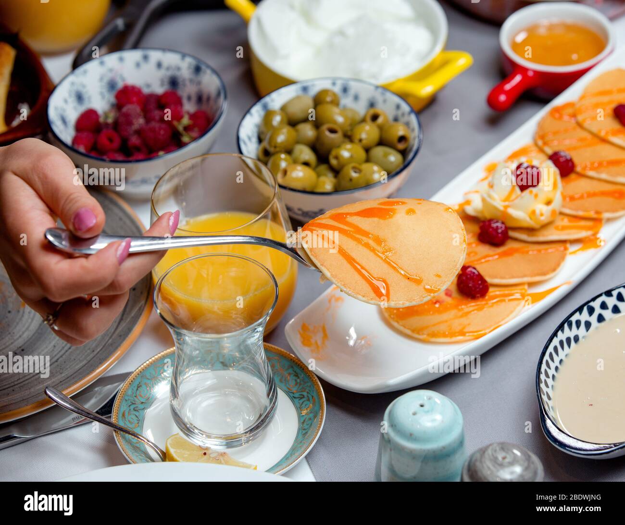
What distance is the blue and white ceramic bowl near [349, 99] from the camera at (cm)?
Estimated at 68.7 centimeters.
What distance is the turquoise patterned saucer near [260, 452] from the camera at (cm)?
Estimated at 50.3 centimeters.
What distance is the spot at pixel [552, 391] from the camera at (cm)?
Estimated at 51.3 centimeters.
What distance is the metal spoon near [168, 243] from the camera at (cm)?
Estimated at 48.9 centimeters.
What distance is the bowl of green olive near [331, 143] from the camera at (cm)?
Estimated at 64.8 centimeters.
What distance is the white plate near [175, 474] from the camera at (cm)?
Estimated at 45.6 centimeters.
